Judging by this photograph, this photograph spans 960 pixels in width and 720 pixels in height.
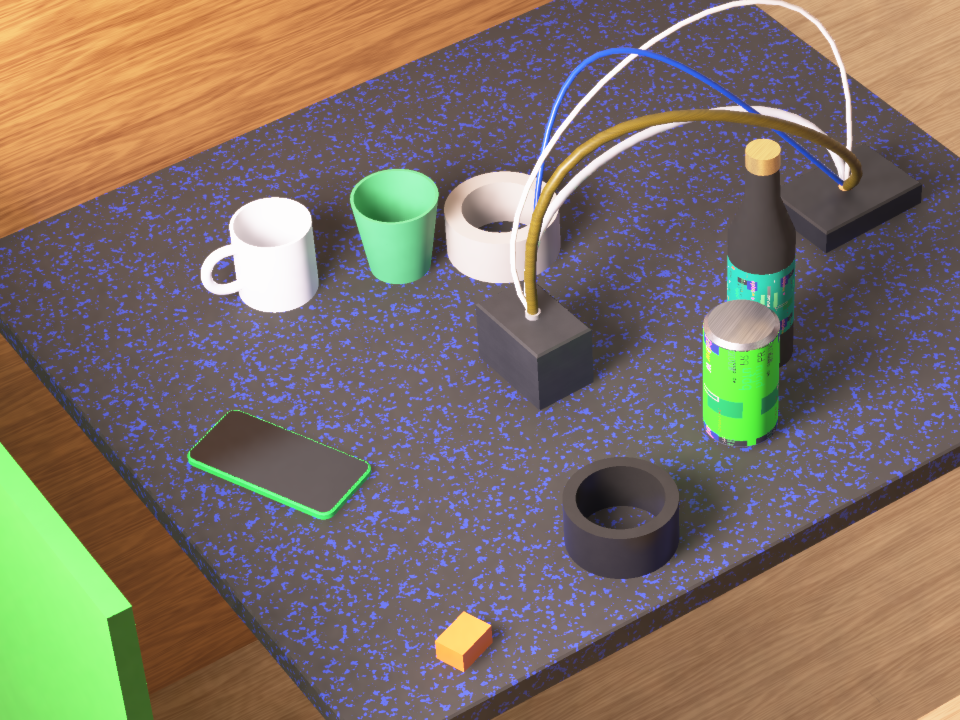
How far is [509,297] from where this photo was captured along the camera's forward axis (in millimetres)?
2618

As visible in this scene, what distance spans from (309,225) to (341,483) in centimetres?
28.5

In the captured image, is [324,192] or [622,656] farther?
[622,656]

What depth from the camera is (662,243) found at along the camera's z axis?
2.767m

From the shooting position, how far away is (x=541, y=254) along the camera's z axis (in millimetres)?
2731

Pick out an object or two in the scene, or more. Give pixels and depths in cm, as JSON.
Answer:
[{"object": "bottle", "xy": [764, 243], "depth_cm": 252.9}, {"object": "phone", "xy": [279, 464], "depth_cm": 255.6}]

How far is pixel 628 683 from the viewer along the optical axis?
329.7 cm

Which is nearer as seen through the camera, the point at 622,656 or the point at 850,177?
the point at 850,177

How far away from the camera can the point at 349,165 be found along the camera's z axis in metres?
2.883

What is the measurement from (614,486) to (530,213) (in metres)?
0.391

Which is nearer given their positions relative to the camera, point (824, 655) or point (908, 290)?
point (908, 290)

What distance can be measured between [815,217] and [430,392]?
41.4cm

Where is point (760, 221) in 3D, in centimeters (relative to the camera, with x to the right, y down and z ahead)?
(24.4, -12.0, 252.2)

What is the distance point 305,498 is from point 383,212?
1.171 ft

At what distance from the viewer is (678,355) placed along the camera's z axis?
104.23 inches

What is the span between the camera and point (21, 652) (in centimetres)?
231.1

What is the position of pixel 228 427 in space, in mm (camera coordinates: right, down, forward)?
(-225, 60, 2595)

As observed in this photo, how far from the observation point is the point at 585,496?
2479 mm
